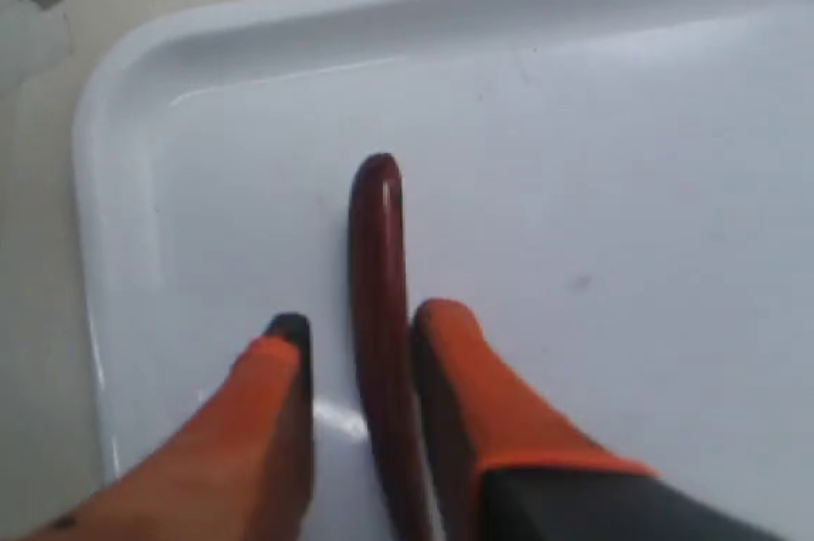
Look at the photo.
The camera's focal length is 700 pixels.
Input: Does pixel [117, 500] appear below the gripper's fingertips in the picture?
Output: yes
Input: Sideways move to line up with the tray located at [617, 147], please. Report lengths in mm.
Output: 57 millimeters right
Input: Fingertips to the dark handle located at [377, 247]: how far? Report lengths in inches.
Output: about 1.2 inches
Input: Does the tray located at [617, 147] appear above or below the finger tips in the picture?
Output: above
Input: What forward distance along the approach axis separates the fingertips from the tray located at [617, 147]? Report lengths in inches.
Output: about 1.9 inches
